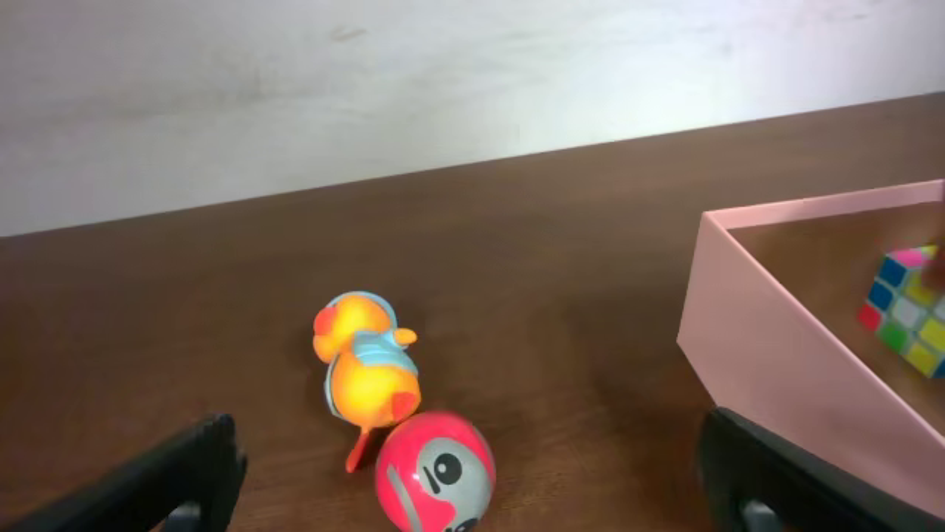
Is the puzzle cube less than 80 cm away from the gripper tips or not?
yes

